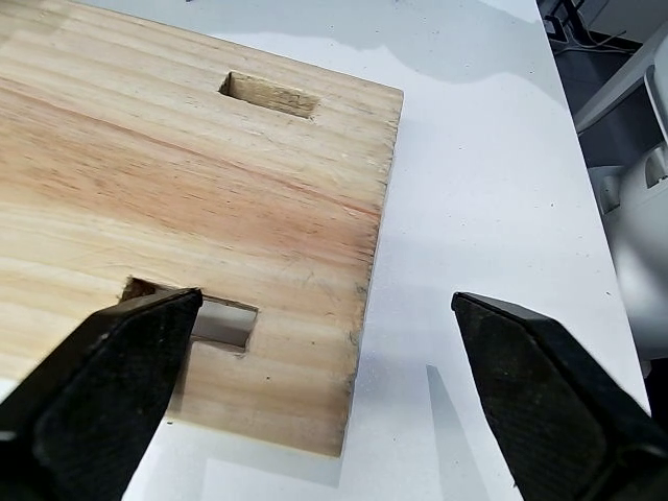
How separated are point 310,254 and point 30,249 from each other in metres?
0.085

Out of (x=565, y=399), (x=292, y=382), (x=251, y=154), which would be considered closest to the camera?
(x=565, y=399)

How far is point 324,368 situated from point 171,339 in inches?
1.63

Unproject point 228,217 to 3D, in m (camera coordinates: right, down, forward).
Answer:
(-0.036, -0.019, 0.108)

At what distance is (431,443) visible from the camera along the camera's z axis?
112mm

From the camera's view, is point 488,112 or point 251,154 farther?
point 488,112

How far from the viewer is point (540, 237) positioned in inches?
6.19

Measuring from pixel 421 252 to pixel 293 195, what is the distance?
0.208ft

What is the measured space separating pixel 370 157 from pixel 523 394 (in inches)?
3.81

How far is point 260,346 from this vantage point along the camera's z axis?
9.3 centimetres

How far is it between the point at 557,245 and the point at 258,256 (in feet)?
0.480

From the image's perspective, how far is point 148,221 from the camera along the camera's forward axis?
10.4 centimetres

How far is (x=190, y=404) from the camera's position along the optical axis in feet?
0.283

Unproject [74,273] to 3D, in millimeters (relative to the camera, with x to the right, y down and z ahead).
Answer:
(-77, 0, 95)

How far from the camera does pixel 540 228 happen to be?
160mm

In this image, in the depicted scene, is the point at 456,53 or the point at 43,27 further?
the point at 456,53

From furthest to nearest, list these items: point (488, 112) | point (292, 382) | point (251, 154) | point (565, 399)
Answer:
point (488, 112), point (251, 154), point (292, 382), point (565, 399)

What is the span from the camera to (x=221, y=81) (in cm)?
13.2

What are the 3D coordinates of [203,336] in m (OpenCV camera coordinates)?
(-0.037, 0.018, 0.090)

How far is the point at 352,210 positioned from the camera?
115 millimetres

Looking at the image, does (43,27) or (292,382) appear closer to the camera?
(292,382)

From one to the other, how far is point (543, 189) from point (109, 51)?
215 mm

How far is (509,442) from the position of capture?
0.070 metres
